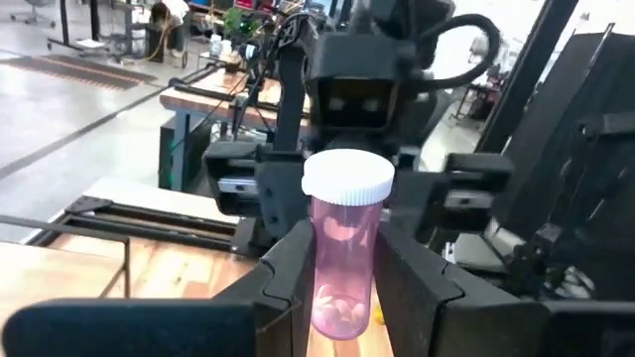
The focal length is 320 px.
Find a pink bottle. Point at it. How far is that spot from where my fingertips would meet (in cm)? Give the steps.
Where the fingertips would meet: pixel (349, 237), depth ≈ 11.0 cm
Pink bottle: pixel (347, 179), depth ≈ 9.5 cm
Ahead = object depth − fingertip depth = 9.5 − 11.0 = -1.5 cm
Right of the fingertips ≈ -0.2 cm
Down from the fingertips ≈ -1.9 cm
Straight-line distance = √(ahead² + right² + down²) = √((-1.5)² + (-0.2)² + (-1.9)²) = 2.4 cm
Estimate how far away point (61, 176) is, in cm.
215.8
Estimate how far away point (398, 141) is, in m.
0.210
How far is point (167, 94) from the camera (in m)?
1.500
